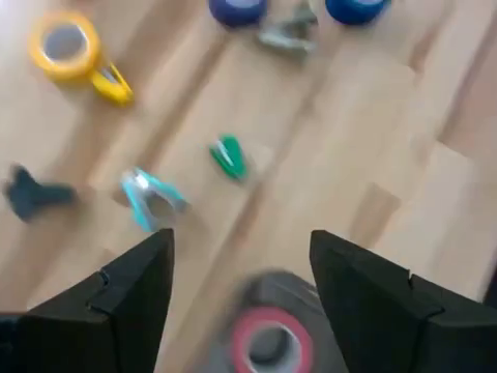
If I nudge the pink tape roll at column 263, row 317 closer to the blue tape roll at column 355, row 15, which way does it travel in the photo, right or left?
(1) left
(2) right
2
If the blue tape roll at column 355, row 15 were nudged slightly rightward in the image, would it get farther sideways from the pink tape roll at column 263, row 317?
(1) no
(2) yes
2
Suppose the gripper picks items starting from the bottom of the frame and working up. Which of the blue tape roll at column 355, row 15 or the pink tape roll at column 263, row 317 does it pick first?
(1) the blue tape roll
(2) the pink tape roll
2
